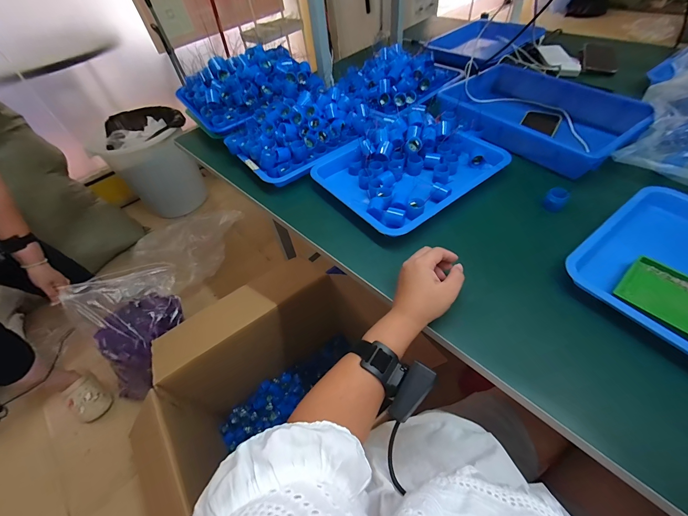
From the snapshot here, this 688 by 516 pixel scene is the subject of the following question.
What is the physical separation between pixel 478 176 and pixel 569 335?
317mm

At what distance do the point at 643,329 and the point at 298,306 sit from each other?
0.979 meters

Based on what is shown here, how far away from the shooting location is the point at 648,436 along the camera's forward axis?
1.032 ft

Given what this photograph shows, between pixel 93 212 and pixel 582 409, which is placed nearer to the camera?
pixel 582 409

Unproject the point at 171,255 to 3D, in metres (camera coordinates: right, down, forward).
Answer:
(-0.757, -0.013, 1.294)

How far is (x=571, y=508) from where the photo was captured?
15.55 inches

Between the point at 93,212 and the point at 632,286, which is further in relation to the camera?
the point at 93,212

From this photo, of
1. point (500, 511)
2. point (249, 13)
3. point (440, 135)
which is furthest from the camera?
point (249, 13)

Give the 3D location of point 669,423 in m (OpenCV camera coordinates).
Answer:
(0.356, 0.181, 0.323)

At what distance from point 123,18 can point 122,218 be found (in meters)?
1.168

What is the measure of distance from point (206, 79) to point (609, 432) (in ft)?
3.346

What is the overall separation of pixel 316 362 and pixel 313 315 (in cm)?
18.1

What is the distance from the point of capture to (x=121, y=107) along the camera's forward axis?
1928 millimetres

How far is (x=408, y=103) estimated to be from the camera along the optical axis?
75.2 cm

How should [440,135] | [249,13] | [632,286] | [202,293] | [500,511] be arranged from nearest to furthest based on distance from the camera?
[500,511] → [632,286] → [440,135] → [202,293] → [249,13]

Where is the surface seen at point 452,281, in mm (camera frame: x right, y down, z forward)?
(139, 30, 376)

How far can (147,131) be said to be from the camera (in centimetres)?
172.8

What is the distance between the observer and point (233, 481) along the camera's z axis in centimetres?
19.0

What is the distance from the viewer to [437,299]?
14.46 inches

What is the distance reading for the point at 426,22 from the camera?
1.778 m

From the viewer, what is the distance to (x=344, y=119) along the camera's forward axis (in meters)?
0.682

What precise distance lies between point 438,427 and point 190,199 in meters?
1.877

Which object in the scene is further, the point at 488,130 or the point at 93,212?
the point at 93,212
